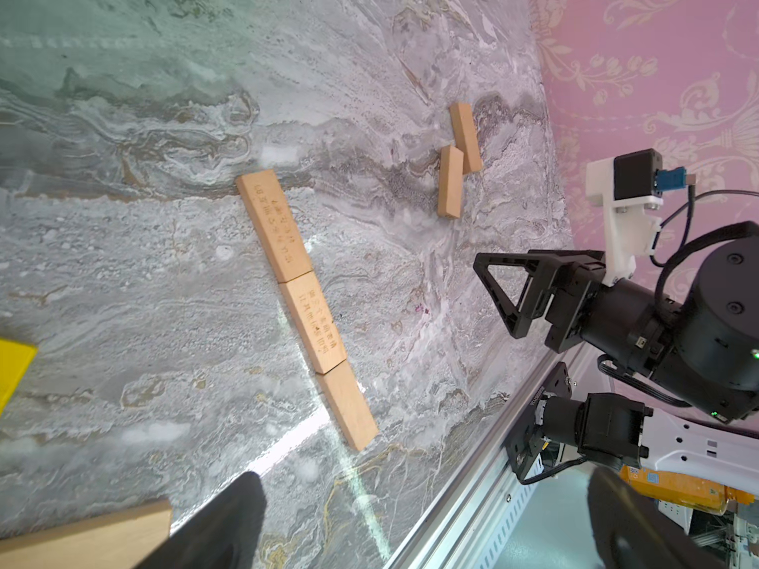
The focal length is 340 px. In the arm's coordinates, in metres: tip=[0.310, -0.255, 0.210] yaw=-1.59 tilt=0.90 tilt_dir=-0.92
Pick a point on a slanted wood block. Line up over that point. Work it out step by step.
Slanted wood block: pixel (462, 115)
Going straight down, the gripper lands at: (229, 379)
Gap right in the image ≈ 0.235 m
Gap up in the image ≈ 0.261 m
Image right, in the arm's axes = (cos(yaw), sin(yaw)) = (cos(-1.59), sin(-1.59)) = (-0.019, -1.000)
Image up, in the arm's axes = (-sin(yaw), cos(yaw)) = (1.000, -0.019)
Move = gap right · image right + gap up · image up = 0.235 · (-0.019, -1.000) + 0.261 · (1.000, -0.019) = (0.257, -0.240) m
Target = tip + move = (0.310, -0.255) + (0.257, -0.240) = (0.567, -0.495) m
Length of the move = √(0.257² + (-0.240)²) = 0.352 m
Lined up before the move (within 0.02 m)? 0.352 ≥ 0.02, so no
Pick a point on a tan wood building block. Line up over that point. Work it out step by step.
Tan wood building block: pixel (338, 383)
Going straight down, the gripper lands at: (229, 379)
Gap right in the image ≈ 0.077 m
Gap up in the image ≈ -0.012 m
Image right, in the arm's axes = (cos(yaw), sin(yaw)) = (cos(-1.59), sin(-1.59)) = (-0.019, -1.000)
Image up, in the arm's axes = (-sin(yaw), cos(yaw)) = (1.000, -0.019)
Move = gap right · image right + gap up · image up = 0.077 · (-0.019, -1.000) + (-0.012) · (1.000, -0.019) = (-0.013, -0.077) m
Target = tip + move = (0.310, -0.255) + (-0.013, -0.077) = (0.297, -0.332) m
Length of the move = √((-0.013)² + (-0.077)²) = 0.078 m
Lined up before the move (within 0.02 m)? 0.078 ≥ 0.02, so no
